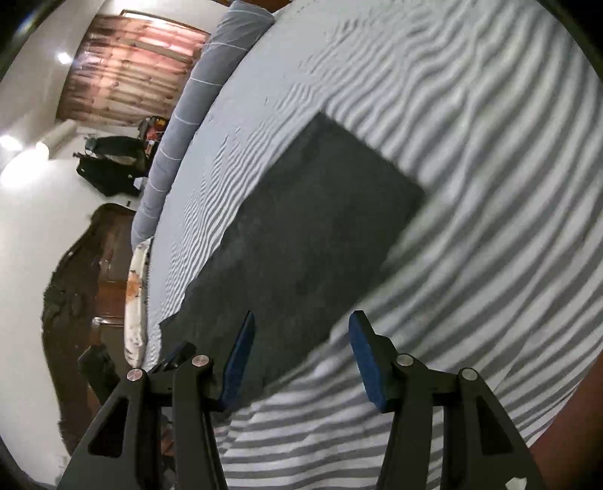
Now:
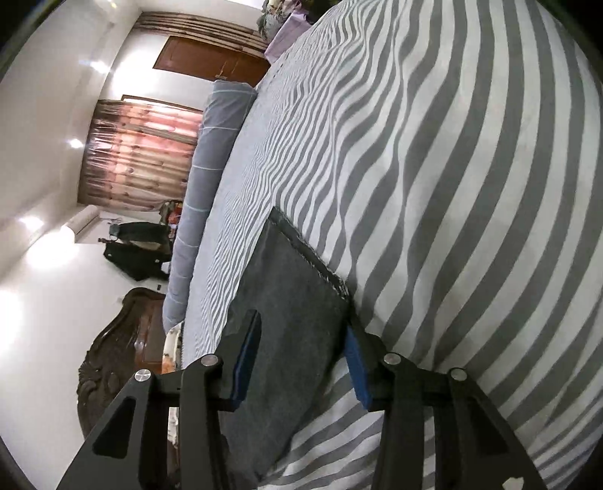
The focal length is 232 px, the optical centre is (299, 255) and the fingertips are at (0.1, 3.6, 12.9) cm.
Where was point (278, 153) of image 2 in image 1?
[322, 69]
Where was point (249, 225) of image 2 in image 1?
[276, 128]
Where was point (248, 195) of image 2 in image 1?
[272, 102]
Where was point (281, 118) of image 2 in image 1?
[325, 43]
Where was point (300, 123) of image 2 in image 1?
[353, 50]
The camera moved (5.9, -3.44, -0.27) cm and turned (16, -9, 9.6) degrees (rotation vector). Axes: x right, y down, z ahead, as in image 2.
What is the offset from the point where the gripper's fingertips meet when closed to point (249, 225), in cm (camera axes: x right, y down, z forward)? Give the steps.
Match in image 1: (276, 128)
Lens distortion: significant, but it mostly cancels in the depth
Corrected for the turn = (276, 128) rotated by (-16, 9, -9.6) degrees = (299, 205)
Disparity in x = 299 - 249 = 50 px
Pixels from centre = 299 - 299 = 0 px
Depth = (focal length · move right - pixels from centre · move ahead) / disparity = (232 · 5.9 - 0 · (-0.27)) / 50 = (1368.8 - 0) / 50 = 1368.8 / 50 = 27.4 cm
Right of the camera ≈ -6.1 cm
Down from the camera ≈ -3.5 cm
Offset = (right, down, depth) - fingertips = (-6.1, -3.5, 27.4) - (0.1, 3.6, 12.9) = (-6.2, -7.1, 14.5) cm
Between the fingers? no
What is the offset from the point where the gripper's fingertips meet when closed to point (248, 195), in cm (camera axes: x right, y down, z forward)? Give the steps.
Match in image 1: (272, 102)
Lens distortion: too large to triangulate
Depth by eye ≈ 31.2 cm
Right of the camera ≈ -7.1 cm
Down from the camera ≈ -8.4 cm
Offset = (right, down, depth) - fingertips = (-7.1, -8.4, 31.2) - (0.1, 3.6, 12.9) = (-7.2, -12.0, 18.3) cm
Between the fingers? no
